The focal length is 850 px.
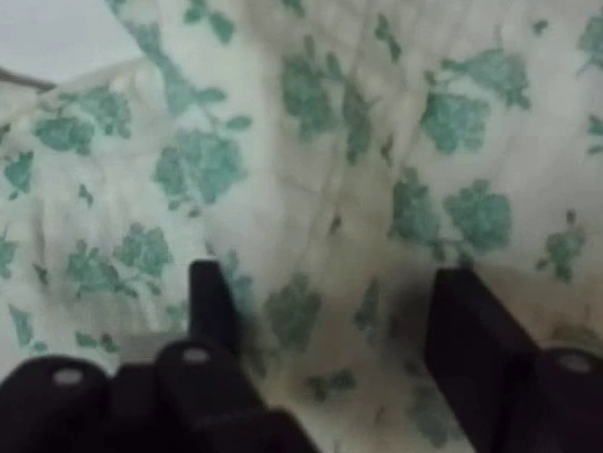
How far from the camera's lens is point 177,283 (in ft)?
0.670

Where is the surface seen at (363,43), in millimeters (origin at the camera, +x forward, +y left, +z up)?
(166, -12, 35)

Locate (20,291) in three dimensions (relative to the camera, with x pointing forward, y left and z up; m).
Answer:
(0.216, 0.074, -0.017)

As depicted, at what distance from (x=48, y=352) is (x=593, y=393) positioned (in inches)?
5.83

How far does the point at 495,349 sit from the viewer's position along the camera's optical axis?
142mm

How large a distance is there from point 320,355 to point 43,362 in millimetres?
67

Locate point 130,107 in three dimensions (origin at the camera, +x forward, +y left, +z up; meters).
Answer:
(0.199, 0.041, 0.028)

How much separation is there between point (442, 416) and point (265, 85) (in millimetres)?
83

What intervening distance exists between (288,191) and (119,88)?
0.065 m

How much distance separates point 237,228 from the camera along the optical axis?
155 millimetres

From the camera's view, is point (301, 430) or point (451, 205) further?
point (451, 205)

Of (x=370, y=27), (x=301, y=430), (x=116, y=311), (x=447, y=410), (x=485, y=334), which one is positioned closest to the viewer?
(x=301, y=430)

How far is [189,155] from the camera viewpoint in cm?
15.5

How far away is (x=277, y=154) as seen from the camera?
0.154 meters

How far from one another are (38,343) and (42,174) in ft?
0.154

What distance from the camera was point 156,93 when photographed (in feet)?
0.645

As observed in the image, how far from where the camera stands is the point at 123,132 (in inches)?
7.89

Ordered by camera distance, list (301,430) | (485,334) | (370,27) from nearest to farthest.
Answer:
(301,430) → (485,334) → (370,27)

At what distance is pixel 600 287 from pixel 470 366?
44 mm

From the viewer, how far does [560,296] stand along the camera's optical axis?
0.182 metres

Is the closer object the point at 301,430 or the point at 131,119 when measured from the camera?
the point at 301,430

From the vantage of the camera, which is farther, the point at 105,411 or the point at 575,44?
the point at 575,44

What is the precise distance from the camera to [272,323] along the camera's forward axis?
160 mm
